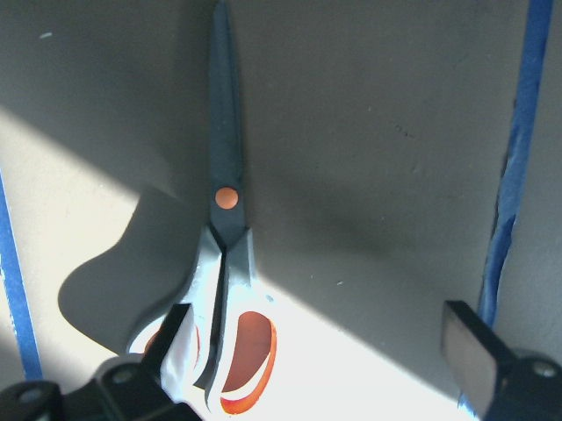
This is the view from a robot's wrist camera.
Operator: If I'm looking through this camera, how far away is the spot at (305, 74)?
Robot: Estimated at 7.8 inches.
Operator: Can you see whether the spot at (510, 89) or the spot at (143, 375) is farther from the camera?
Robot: The spot at (510, 89), it's more distant.
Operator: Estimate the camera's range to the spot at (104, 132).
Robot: 8.1 inches, roughly.
